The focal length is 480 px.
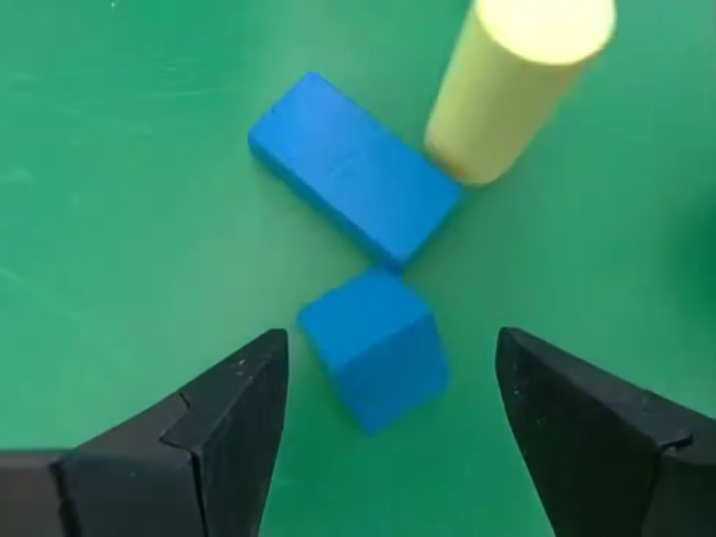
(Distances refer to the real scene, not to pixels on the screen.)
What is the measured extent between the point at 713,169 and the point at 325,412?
0.163m

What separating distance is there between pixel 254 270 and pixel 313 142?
1.71 inches

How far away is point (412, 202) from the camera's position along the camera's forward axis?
143 mm

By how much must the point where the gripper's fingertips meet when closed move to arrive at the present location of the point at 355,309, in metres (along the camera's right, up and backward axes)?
(-0.008, 0.009, -0.026)

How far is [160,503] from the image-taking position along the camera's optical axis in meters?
0.050

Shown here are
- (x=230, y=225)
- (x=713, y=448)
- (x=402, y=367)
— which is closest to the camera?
(x=713, y=448)

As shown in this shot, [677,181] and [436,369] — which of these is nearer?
[436,369]

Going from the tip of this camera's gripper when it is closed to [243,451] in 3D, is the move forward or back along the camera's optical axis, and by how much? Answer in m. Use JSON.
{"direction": "back", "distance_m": 0.035}

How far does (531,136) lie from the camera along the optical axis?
0.134 meters

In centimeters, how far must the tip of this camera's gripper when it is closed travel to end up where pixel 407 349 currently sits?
2.3

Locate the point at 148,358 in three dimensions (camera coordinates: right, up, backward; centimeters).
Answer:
(-6.2, -2.7, -14.1)

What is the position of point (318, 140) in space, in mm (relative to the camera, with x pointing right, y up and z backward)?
(-12, 38, -144)

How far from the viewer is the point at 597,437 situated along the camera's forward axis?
2.76 inches

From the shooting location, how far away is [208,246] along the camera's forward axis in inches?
5.95

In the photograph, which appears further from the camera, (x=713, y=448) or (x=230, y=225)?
(x=230, y=225)

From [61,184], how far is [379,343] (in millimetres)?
113

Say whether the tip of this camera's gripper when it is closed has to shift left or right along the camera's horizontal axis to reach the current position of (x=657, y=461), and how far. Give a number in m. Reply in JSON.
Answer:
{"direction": "right", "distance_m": 0.029}

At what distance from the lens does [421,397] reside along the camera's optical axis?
138 millimetres

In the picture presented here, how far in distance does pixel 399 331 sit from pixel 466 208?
5.7 cm

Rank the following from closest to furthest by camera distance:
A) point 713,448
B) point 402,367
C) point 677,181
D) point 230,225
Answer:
1. point 713,448
2. point 402,367
3. point 230,225
4. point 677,181

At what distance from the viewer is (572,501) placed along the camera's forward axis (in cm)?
7.7

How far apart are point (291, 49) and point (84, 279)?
0.341 feet

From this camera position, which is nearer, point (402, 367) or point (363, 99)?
point (402, 367)

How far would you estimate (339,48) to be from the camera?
0.173 m

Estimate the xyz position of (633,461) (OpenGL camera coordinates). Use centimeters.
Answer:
(3.6, -2.5, -6.3)

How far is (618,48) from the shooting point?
186mm

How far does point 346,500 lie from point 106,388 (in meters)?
0.077
